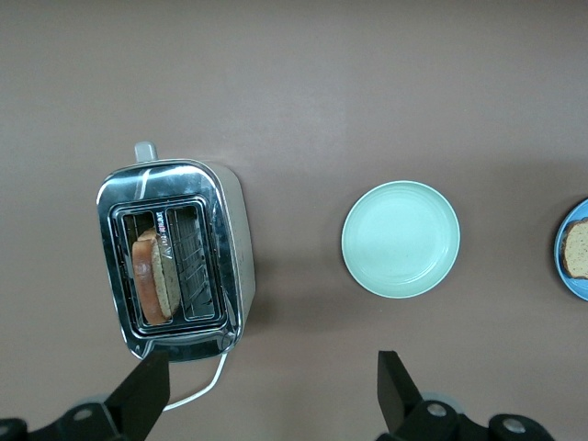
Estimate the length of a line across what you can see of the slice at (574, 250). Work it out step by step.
Actual size ≈ 9.7 cm
Endpoints: (574, 221), (574, 277)
Apparent size = 277 - 221 = 56 px
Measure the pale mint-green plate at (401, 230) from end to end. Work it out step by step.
Actual size ≈ 19.7 cm
Endpoints: (401, 181), (401, 298)
Apparent size = 298 - 181 = 117 px
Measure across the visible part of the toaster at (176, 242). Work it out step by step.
Actual size ≈ 24.5 cm
Endpoints: (162, 160), (196, 359)
Apparent size = √((196 - 162)² + (359 - 160)²) = 202 px
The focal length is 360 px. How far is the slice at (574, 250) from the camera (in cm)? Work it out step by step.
Depth = focal length × actual size / apparent size = 360 × 9.7 / 56 = 62.4 cm
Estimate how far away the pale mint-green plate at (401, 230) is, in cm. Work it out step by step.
Depth = focal length × actual size / apparent size = 360 × 19.7 / 117 = 60.6 cm
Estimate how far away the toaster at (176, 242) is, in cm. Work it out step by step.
Depth = focal length × actual size / apparent size = 360 × 24.5 / 202 = 43.7 cm
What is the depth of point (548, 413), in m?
0.659
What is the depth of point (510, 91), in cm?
58.0
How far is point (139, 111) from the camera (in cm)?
57.2
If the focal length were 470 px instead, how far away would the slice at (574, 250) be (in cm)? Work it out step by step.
Depth = focal length × actual size / apparent size = 470 × 9.7 / 56 = 81.4 cm
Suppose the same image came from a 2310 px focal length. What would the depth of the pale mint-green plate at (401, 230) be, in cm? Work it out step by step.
Depth = focal length × actual size / apparent size = 2310 × 19.7 / 117 = 388.9 cm
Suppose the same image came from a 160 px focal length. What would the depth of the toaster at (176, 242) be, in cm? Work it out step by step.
Depth = focal length × actual size / apparent size = 160 × 24.5 / 202 = 19.4 cm
